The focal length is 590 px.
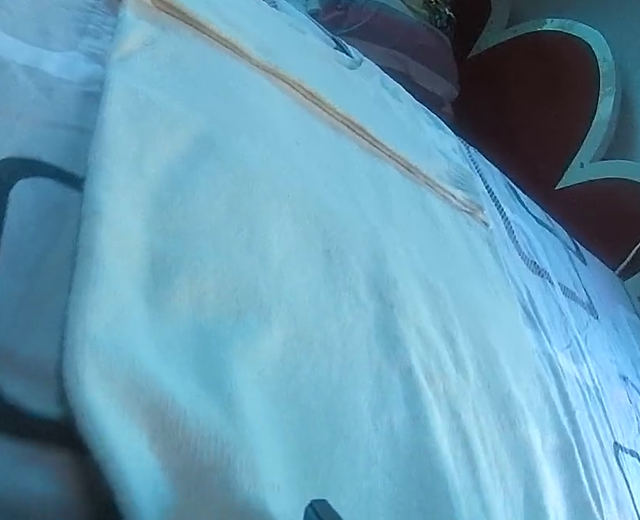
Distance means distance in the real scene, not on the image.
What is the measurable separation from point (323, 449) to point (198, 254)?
0.084 metres

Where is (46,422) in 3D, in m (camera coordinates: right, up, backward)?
(-0.069, -0.040, -0.134)

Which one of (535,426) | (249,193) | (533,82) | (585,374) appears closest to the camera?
(249,193)

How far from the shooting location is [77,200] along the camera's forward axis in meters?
0.190

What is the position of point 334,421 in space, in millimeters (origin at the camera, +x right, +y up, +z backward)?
(6, -59, -213)

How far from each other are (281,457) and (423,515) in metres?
0.078

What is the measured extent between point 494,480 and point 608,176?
53.98 inches

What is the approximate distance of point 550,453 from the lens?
347 mm

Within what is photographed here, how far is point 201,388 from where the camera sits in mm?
170

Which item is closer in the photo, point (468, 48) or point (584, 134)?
point (584, 134)

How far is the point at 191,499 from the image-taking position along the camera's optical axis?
0.140m

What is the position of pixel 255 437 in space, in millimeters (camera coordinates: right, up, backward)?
(-19, -53, -171)

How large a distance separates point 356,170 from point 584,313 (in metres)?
0.435

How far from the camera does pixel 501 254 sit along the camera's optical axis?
0.521m

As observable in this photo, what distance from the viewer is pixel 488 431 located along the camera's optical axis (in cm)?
29.8

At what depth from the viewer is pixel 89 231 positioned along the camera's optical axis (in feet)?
0.585

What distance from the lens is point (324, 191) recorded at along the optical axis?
0.326 m

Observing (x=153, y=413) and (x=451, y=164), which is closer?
(x=153, y=413)

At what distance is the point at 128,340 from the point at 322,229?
5.90 inches

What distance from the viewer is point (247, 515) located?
14.9 cm

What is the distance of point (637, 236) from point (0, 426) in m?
1.461

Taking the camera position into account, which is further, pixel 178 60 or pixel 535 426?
pixel 535 426

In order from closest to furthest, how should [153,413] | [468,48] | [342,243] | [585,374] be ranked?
[153,413]
[342,243]
[585,374]
[468,48]
